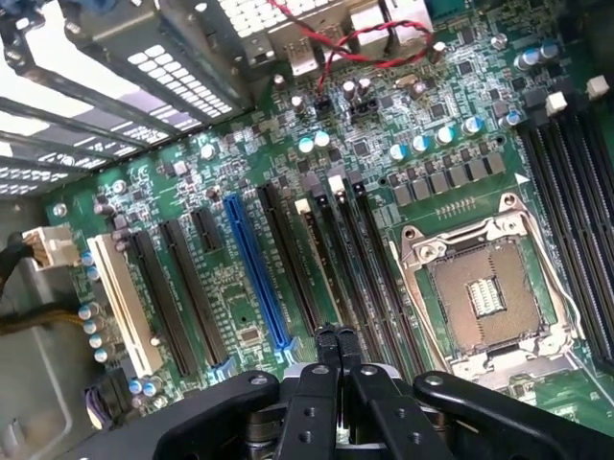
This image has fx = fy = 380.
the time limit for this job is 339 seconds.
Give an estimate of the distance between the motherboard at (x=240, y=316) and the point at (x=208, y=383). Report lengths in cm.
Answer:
4.7
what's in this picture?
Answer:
a black gripper is held over a green computer board with rows of slots and a square socket, inside a metal case.
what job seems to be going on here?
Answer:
it looks like some kind of computer assembly or repair work, though the exact step isn't clear.
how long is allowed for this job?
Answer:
339 seconds
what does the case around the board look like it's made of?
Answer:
it looks like metal.
